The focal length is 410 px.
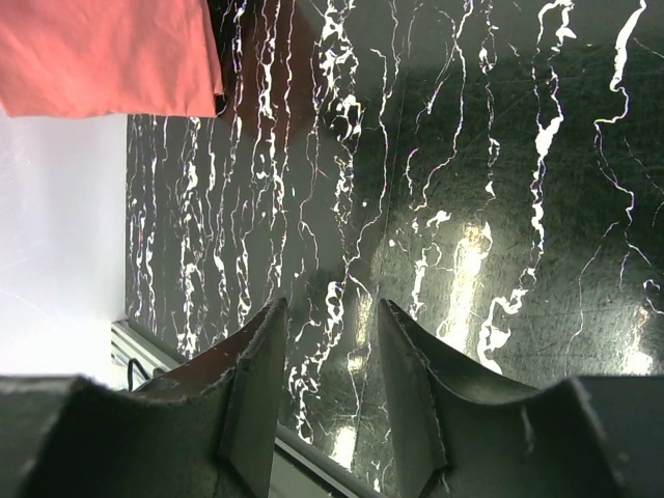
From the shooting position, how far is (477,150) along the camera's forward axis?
1.060 feet

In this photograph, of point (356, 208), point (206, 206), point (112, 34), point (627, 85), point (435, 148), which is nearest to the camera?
point (627, 85)

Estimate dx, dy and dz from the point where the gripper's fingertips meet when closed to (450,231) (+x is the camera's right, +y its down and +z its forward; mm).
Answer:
(99, -38, 194)

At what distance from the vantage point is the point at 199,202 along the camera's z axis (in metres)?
0.596

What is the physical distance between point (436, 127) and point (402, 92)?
4.9cm

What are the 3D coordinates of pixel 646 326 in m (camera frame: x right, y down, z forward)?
(0.201, 0.047, 0.259)

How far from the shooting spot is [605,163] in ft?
0.879

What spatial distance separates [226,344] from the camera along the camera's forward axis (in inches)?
3.88

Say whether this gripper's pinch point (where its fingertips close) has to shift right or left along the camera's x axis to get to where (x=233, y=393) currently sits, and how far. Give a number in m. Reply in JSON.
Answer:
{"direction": "left", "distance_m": 0.017}

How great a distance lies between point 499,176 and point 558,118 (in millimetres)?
55

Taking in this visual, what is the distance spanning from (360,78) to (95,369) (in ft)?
2.713

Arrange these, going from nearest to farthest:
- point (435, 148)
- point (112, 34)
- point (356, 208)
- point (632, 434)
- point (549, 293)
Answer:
point (632, 434) → point (549, 293) → point (435, 148) → point (356, 208) → point (112, 34)

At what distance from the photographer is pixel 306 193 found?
45.2 centimetres

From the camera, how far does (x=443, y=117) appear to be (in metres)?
0.340

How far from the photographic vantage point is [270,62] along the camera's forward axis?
475 millimetres

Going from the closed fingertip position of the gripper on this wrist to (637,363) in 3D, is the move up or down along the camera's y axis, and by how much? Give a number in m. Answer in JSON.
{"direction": "down", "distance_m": 0.053}

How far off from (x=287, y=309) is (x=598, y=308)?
12.49 inches

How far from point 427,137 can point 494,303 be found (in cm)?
15.1

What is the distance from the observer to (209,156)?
573 millimetres

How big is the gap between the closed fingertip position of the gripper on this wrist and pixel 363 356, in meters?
0.281

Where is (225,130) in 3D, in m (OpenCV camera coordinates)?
(-0.148, -0.165, 0.542)

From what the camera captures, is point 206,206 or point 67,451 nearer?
point 67,451

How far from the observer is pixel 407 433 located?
0.315 feet

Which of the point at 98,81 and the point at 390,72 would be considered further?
the point at 98,81

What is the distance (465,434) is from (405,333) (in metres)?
0.055

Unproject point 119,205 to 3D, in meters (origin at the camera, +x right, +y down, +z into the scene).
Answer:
(-0.421, -0.092, 0.785)

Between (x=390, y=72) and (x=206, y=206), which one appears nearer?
(x=390, y=72)
